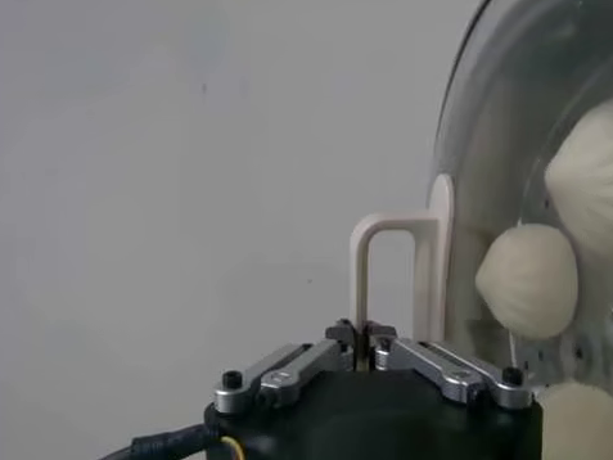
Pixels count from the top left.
Prompt: Work out which of the spot at 519,280 and the spot at 170,127 is closer to the camera.
Response: spot at 519,280

Prompt: What depth does the camera see the spot at 25,246 at, in mm? A rough figure will do. Number only.
Response: 554

Prompt: So how far away from us is the spot at 28,93 in this picture, in mm? A rough figure will do. Number only.
Response: 524

Prompt: As seen in the photo, which lies farther from the camera: the spot at 71,140 or the spot at 581,203?
Response: spot at 71,140

Prompt: Give the depth of the spot at 79,357 relative to the camera. I need it in mm. A rough figure will do. Number only.
Response: 573

Prompt: So how far is the spot at 79,357 from the spot at 71,140, in mm? A rough figure will do. Number only.
Response: 280

Prompt: The spot at 170,127 to the spot at 25,246, how far, in mm? A rough figure will do. Number only.
Response: 241

Prompt: How far apart, point to point, are the spot at 28,93 and the spot at 581,203, in mm? A rough figure will do. Number only.
Response: 588

